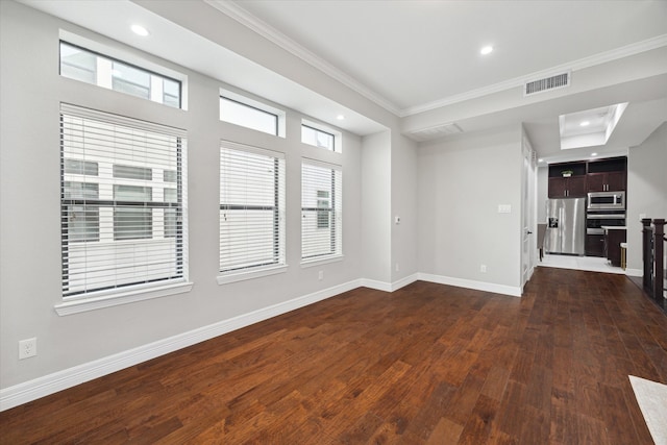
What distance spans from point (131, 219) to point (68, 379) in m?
1.25

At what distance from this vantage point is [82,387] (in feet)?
6.73

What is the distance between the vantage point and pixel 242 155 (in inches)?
124

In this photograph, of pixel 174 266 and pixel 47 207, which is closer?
pixel 47 207

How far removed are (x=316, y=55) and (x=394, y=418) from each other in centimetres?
342

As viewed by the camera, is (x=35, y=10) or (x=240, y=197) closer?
(x=35, y=10)

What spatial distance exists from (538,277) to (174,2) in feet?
22.5

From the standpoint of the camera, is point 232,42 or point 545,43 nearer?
point 232,42

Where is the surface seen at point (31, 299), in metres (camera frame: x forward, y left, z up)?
(1.91, 2.08, -0.53)

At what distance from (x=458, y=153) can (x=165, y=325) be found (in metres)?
4.90

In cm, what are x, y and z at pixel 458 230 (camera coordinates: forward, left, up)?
(490, -220, -15)

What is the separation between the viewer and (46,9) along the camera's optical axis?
75.3 inches

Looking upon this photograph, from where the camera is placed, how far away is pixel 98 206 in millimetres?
2188

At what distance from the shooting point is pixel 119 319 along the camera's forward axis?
228cm

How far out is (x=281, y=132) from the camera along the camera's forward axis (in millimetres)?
3619

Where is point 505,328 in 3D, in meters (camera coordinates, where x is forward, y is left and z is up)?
(3.08, -1.92, -1.18)

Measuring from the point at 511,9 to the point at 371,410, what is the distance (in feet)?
11.0

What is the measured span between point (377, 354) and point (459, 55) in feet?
10.7

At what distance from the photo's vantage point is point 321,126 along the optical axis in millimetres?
4219

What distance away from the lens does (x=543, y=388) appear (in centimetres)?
202

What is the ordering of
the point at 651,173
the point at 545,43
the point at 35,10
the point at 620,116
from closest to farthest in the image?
the point at 35,10 < the point at 545,43 < the point at 620,116 < the point at 651,173

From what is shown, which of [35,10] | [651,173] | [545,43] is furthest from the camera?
[651,173]

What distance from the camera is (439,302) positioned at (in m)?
3.99
